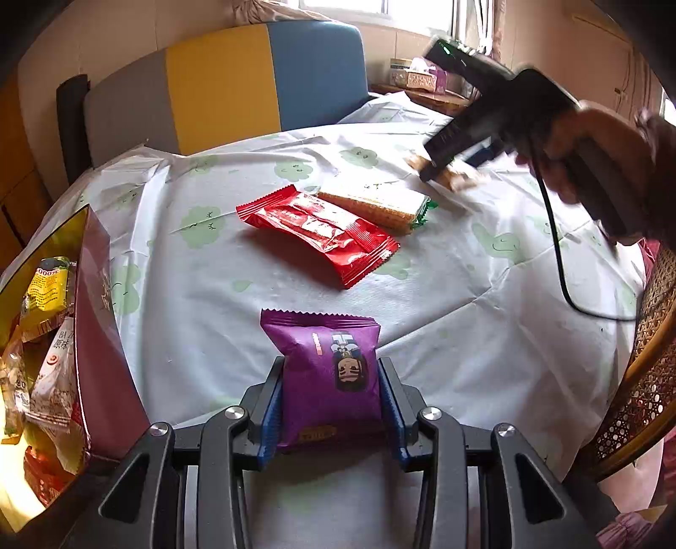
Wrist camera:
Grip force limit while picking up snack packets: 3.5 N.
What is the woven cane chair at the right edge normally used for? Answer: It is normally used for sitting on.
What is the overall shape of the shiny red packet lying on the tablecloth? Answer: Roughly rectangular
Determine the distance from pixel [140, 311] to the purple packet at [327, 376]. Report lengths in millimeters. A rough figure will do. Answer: 146
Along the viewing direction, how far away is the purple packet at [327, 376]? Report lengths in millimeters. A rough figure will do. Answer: 93
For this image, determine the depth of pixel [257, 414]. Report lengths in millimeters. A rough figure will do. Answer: 74
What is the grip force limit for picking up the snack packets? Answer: 3.5 N
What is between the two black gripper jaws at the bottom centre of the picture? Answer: It is a small purple sealed packet with a cartoon figure on it.
